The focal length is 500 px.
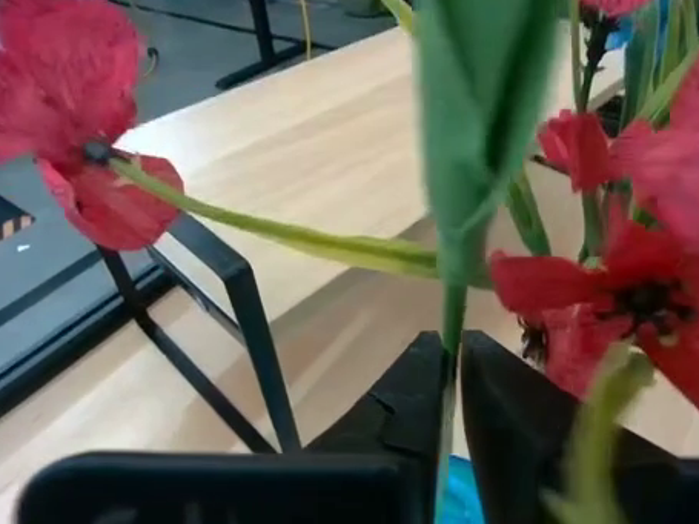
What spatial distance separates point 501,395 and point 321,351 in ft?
0.99

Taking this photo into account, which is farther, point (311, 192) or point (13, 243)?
point (13, 243)

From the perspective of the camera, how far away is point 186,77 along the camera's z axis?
3010 millimetres

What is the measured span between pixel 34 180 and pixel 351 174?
253.6cm

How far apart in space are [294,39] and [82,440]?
3.33 m

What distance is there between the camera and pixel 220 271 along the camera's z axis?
0.560 ft

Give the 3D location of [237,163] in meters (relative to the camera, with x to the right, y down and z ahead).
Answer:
(-0.062, -0.055, 0.284)

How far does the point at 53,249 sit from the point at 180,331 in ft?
6.05

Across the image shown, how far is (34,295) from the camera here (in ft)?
5.82

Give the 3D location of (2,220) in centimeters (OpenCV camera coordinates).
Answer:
(-139.4, -16.6, 211.6)

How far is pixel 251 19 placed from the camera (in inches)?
144.35

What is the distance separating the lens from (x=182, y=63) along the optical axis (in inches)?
125.23

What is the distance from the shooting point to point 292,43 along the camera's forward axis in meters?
3.25

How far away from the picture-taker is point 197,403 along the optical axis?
1.129 ft

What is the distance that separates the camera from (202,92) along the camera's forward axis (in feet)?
9.29

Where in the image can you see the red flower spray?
[618,278]

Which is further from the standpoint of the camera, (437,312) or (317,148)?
(437,312)

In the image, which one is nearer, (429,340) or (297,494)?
(297,494)
